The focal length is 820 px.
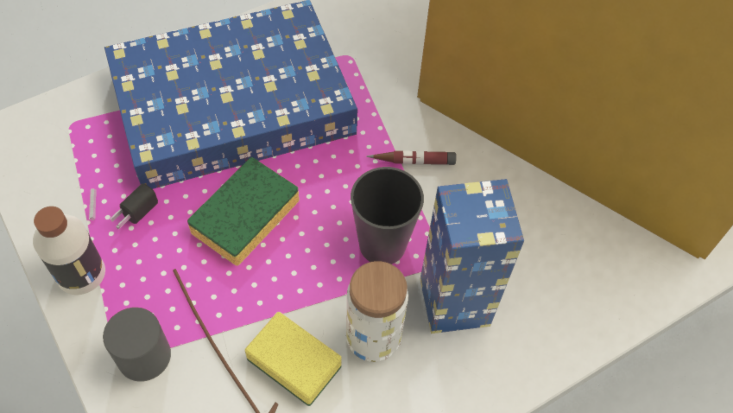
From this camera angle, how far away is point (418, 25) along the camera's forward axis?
45.23 inches

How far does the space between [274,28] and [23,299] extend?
103.3 centimetres

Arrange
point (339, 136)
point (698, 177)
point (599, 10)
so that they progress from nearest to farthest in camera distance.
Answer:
point (599, 10) → point (698, 177) → point (339, 136)

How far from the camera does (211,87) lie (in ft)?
3.311

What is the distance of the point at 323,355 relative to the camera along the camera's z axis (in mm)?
858

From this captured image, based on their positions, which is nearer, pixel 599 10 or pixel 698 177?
pixel 599 10

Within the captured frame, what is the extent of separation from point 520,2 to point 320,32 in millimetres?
306

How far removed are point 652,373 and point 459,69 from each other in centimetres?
102.2

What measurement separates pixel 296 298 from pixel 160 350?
0.163m

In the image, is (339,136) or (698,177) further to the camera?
(339,136)

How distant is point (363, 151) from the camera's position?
1031 millimetres

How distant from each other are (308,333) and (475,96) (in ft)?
1.173

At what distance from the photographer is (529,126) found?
3.214ft

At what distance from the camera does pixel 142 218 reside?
96.3 cm

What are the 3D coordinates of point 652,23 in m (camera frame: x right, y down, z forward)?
(0.267, -0.171, 0.768)

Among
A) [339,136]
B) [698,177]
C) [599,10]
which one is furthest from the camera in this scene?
[339,136]

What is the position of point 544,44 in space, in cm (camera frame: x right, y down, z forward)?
(18.9, -17.2, 87.0)

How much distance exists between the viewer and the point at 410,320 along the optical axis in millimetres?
912

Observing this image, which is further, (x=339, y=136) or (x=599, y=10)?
(x=339, y=136)

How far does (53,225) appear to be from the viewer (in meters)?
0.823

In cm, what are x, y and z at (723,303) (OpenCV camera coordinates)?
(78.8, 21.4, 181.1)

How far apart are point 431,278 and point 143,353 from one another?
11.93 inches

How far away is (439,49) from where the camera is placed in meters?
0.980
